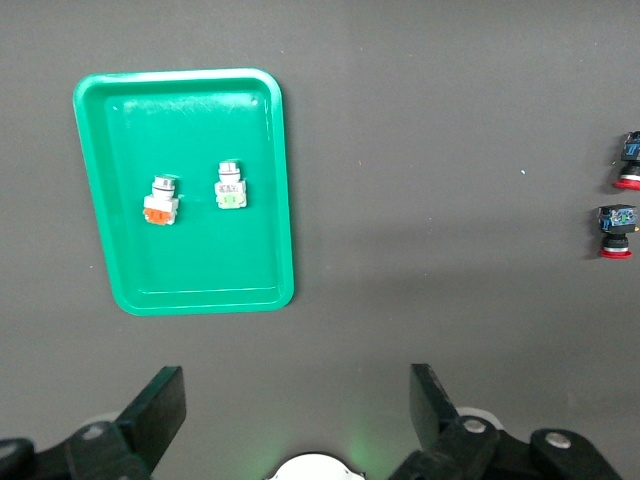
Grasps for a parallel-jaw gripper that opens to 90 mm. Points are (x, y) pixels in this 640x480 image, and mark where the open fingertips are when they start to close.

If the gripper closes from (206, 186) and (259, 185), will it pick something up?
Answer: Yes

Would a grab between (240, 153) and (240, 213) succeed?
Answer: Yes

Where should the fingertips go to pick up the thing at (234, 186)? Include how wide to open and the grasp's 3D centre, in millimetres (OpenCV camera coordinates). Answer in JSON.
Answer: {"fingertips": [[211, 183], [254, 183]], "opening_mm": 59, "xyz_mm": [-125, -84, 537]}

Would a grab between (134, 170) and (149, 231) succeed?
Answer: No

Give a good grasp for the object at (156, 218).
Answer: [[143, 194], [186, 202]]

